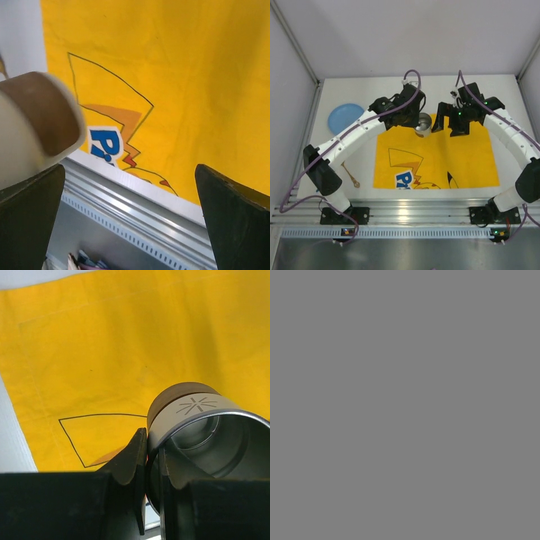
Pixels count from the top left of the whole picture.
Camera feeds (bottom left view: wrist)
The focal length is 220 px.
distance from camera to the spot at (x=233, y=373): 35.7 centimeters
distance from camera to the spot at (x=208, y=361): 35.2 centimeters
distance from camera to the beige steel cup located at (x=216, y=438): 17.0 centimeters
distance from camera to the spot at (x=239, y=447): 15.1 centimeters
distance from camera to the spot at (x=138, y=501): 8.6 centimeters
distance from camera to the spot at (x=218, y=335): 34.5 centimeters
